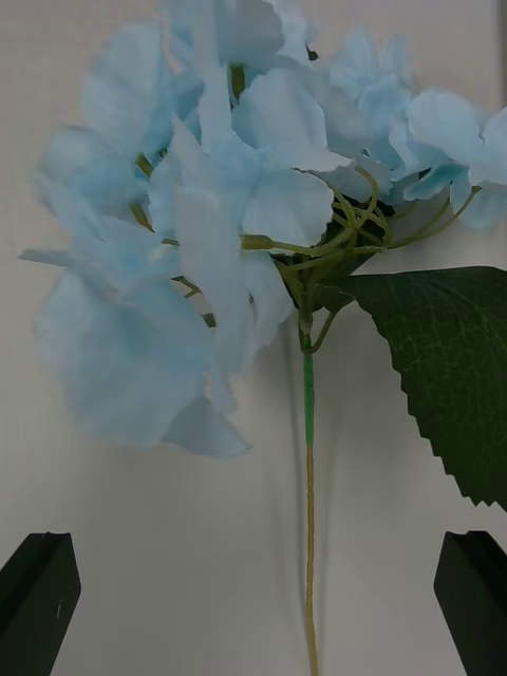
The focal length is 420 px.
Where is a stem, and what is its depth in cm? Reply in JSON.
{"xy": [306, 360], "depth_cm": 16.8}
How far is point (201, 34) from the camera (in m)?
0.10
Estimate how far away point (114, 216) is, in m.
0.14
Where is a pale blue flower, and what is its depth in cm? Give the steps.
Pixel: (147, 367)
Edge pixels: (134, 446), (152, 285)
Apparent span = sqrt((152 - 134)^2 + (446 - 285)^2) = 162 px
Physical span: about 3.6 cm
Depth = focal length * physical span / apparent span = 420 * 3.6 / 162 = 9.3 cm
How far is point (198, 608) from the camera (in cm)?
20.9
